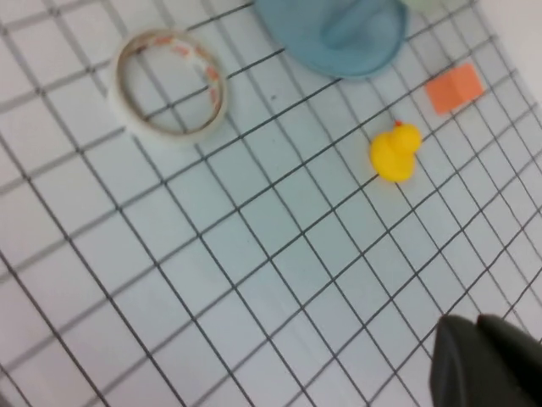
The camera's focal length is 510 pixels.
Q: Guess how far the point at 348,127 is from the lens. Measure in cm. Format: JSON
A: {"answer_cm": 49.6}
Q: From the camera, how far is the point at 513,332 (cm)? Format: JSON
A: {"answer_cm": 10.2}
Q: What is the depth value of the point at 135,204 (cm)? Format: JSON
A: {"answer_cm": 38.1}
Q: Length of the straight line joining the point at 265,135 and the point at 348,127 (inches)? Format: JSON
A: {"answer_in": 3.7}
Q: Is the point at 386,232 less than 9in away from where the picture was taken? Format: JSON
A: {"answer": false}
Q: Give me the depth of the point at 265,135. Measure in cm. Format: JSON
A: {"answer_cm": 44.8}
